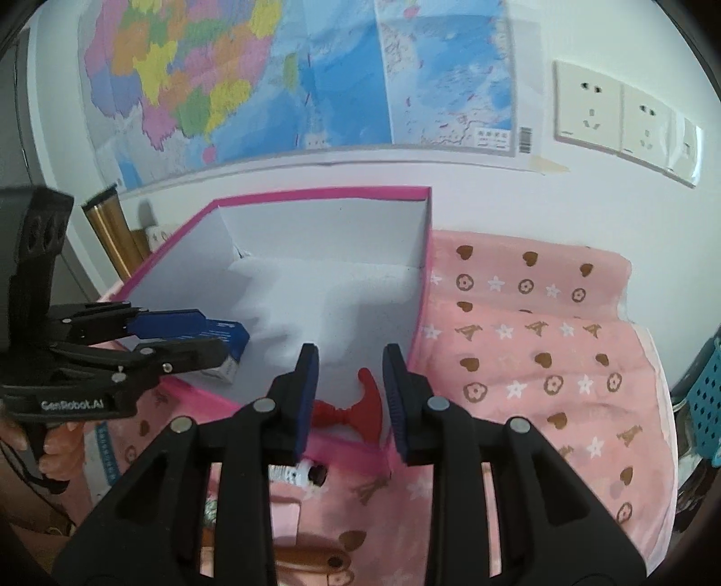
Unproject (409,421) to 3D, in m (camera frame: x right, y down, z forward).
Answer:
(0.017, 0.040, 0.071)

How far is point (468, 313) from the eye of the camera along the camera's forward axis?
271mm

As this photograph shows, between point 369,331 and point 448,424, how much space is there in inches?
7.84

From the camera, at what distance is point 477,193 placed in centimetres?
26.6

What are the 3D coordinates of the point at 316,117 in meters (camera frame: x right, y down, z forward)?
(-0.038, -0.186, 0.270)

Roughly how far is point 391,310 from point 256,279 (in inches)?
7.38

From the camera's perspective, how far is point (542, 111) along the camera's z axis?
181mm

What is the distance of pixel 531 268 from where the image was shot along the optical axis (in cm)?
26.3

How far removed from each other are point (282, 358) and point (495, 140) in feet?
1.00

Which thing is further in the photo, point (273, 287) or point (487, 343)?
point (273, 287)

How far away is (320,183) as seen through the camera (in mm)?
326

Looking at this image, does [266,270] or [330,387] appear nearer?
[330,387]

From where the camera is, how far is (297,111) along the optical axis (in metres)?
0.27

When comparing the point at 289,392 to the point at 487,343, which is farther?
the point at 487,343

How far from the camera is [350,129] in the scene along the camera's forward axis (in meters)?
0.27

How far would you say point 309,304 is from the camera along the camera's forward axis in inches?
12.10

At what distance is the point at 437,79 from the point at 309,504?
37.7cm
